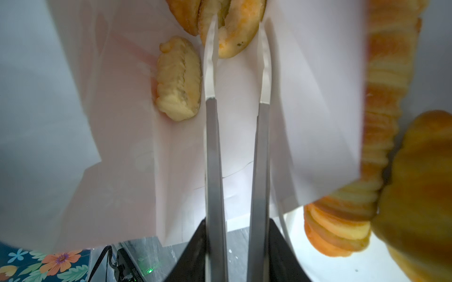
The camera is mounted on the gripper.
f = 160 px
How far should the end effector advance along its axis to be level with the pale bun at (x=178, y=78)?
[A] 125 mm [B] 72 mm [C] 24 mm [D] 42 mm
A

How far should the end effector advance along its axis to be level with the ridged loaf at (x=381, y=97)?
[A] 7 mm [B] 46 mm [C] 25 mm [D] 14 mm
B

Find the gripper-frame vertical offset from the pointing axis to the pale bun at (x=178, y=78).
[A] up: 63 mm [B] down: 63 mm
A

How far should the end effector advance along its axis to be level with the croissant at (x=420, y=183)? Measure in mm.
8 mm

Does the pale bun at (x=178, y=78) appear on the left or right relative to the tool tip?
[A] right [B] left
B

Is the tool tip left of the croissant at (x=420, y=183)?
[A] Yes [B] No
A

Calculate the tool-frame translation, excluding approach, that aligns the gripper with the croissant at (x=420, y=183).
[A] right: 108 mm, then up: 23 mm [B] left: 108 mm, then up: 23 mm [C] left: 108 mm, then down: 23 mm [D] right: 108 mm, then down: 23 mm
A

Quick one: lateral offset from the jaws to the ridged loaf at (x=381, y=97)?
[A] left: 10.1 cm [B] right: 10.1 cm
B

